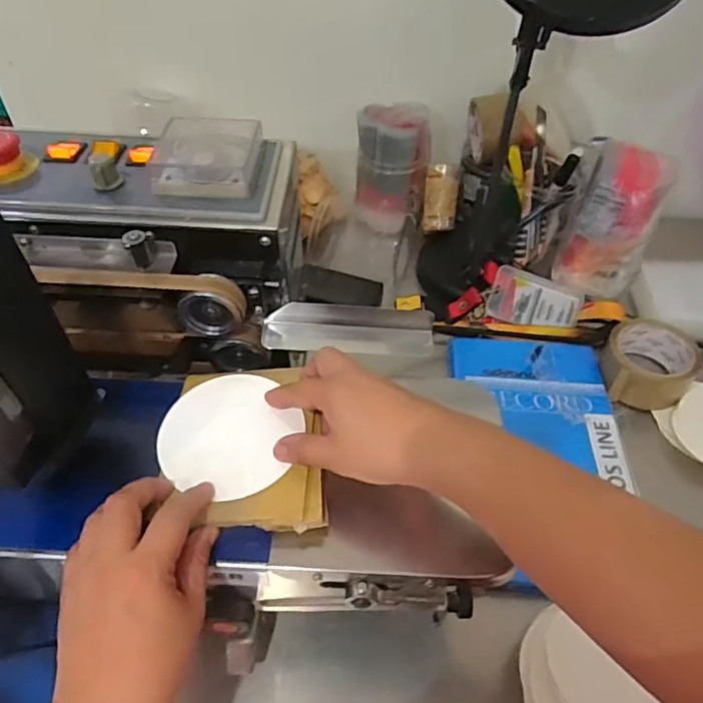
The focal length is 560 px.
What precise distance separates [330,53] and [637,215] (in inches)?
21.20

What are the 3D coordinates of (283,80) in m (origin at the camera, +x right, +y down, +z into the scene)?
(-0.109, -0.436, 0.906)

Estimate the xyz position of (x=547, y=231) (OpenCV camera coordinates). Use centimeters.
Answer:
(25.0, -15.3, 71.8)

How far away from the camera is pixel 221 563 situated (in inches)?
13.73

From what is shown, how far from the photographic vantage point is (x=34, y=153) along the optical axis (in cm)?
45.4

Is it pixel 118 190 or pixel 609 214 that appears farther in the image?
pixel 609 214

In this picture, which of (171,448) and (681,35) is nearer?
(171,448)

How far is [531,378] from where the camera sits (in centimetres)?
63.2

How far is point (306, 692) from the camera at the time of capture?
1.462 ft

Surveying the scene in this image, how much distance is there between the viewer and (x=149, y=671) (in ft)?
0.913

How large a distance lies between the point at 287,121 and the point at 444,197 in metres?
0.338

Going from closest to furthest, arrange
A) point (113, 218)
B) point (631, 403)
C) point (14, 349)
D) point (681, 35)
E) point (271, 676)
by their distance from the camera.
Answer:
point (14, 349), point (113, 218), point (271, 676), point (631, 403), point (681, 35)

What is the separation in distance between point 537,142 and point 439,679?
23.44 inches

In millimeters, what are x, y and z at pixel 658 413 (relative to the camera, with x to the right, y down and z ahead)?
(333, 67, 612)

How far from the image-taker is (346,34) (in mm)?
864

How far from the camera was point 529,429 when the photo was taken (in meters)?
0.594

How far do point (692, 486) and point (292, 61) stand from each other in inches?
31.94

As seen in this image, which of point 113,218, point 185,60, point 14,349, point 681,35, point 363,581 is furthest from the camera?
point 185,60

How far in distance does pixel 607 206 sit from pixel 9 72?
77.9 centimetres

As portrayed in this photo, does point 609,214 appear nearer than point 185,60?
Yes

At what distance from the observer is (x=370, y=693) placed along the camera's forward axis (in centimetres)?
44.6

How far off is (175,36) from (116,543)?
0.811 metres

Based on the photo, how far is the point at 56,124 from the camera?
0.808 m
